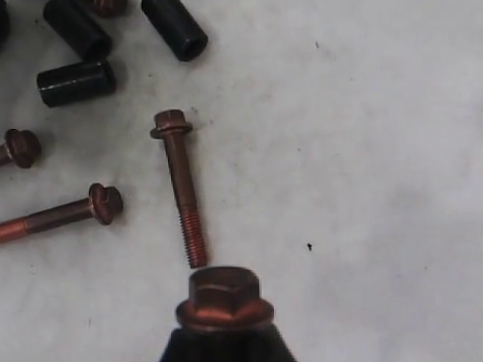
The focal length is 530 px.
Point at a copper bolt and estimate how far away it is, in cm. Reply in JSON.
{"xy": [170, 129], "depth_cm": 24.3}
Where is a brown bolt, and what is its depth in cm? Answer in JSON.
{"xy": [22, 149], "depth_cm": 25.0}
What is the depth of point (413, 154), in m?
0.24
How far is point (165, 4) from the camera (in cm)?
24.8
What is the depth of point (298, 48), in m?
0.25
